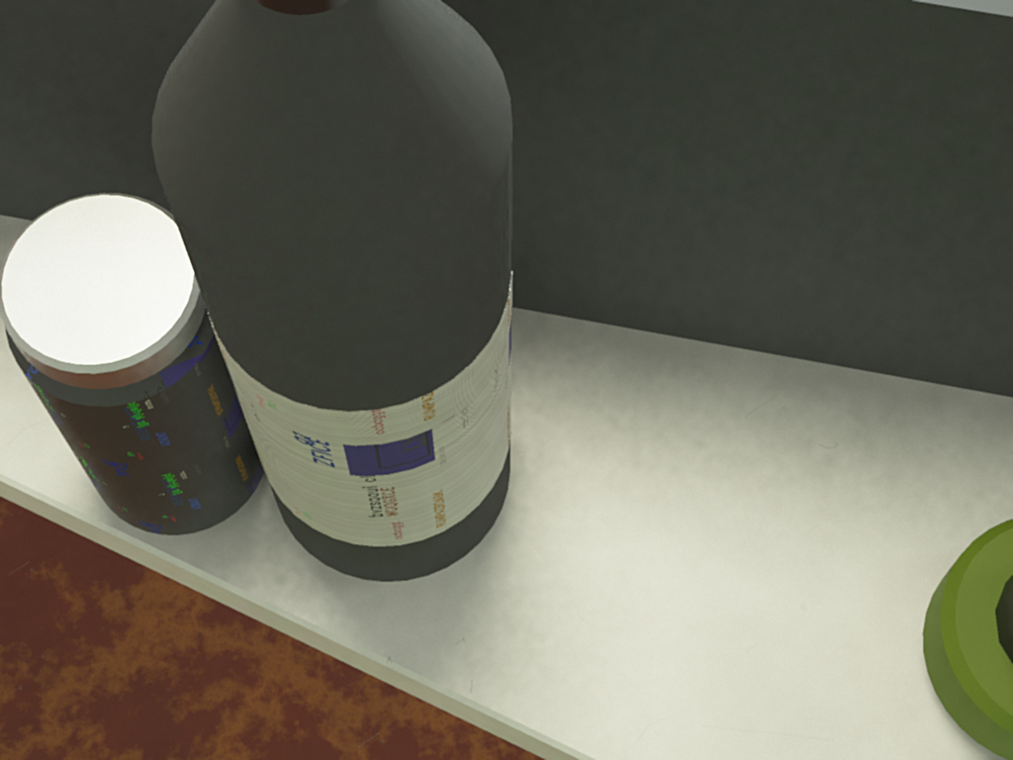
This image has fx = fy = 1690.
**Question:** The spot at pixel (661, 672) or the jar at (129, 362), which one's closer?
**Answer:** jar at (129, 362)

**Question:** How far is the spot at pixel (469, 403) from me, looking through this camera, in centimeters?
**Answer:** 49.4

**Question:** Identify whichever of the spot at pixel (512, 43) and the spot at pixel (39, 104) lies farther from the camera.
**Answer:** spot at pixel (39, 104)

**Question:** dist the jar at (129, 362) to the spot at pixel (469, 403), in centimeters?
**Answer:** 9.9

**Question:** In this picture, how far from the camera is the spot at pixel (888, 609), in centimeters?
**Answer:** 60.2

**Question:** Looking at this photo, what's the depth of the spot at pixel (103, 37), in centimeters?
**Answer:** 53.7

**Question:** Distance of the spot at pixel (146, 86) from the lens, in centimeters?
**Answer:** 55.9

